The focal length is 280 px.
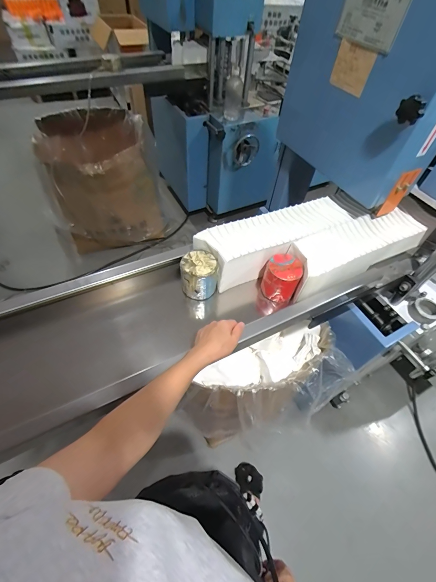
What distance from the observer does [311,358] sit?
0.887 m

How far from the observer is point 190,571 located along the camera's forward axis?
23.2 cm

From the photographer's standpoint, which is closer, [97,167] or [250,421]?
[250,421]

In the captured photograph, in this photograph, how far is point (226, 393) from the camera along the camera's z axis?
783 millimetres

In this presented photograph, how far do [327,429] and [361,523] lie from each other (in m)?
0.350

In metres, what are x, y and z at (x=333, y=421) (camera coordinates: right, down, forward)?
(0.562, 0.636, 1.348)

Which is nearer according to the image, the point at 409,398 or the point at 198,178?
the point at 409,398

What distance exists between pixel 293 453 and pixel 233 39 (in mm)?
2094

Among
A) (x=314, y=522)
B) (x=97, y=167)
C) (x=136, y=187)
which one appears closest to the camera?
(x=314, y=522)

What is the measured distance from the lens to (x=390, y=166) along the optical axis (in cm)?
60.7

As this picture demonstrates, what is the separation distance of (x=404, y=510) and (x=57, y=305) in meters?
1.511

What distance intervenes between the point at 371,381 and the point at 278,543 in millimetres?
848

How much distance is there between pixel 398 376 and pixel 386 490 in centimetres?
52.4

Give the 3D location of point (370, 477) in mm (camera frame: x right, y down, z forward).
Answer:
(674, 823, 1219)

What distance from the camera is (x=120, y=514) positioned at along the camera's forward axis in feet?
0.840

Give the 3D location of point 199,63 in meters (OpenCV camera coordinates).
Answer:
(-0.098, -1.181, 1.437)

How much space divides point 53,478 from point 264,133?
73.58 inches

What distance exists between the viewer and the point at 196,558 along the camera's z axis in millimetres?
248

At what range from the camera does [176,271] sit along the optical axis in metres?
0.749

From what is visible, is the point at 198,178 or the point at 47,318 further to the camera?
the point at 198,178

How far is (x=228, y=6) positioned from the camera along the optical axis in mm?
1305

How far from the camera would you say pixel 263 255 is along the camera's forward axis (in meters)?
0.680

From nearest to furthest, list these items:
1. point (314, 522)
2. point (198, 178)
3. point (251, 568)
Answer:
point (251, 568) → point (314, 522) → point (198, 178)
